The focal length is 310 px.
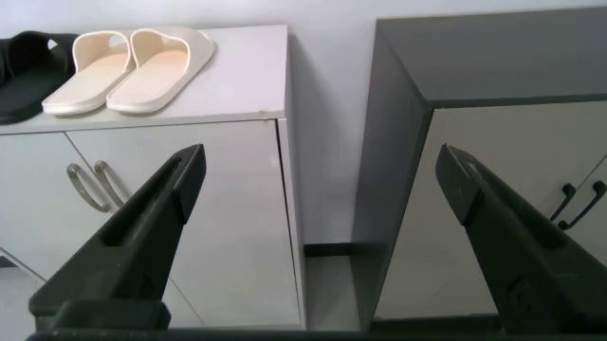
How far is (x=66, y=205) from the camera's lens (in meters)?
0.528

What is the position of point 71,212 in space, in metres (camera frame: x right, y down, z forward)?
(-0.404, 0.076, 0.547)

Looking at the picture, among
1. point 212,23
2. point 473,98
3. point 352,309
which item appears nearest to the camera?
point 473,98

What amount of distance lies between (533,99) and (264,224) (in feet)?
1.508

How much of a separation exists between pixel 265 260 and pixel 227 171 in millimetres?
297

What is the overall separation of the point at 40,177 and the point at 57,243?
24.1cm

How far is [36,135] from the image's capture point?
0.409 m

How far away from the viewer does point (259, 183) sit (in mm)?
495

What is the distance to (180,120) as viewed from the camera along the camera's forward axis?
399 mm

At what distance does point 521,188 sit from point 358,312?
642 mm

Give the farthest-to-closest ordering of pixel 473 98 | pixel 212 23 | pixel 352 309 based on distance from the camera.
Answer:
pixel 352 309 → pixel 212 23 → pixel 473 98

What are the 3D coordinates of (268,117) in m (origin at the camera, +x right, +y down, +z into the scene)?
(-0.041, -0.067, 0.406)

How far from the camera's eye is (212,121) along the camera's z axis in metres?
0.404

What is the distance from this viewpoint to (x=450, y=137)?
0.445 m

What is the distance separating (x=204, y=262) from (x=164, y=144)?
375mm

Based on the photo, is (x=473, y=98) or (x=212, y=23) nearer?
(x=473, y=98)

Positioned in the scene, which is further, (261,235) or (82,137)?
(261,235)

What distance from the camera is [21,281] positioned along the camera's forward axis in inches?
39.06

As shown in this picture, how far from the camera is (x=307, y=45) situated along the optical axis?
2.077 ft

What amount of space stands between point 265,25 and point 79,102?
35.6cm

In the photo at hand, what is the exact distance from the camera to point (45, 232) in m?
0.598

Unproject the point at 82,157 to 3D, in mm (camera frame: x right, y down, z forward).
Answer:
(-311, -17, 444)
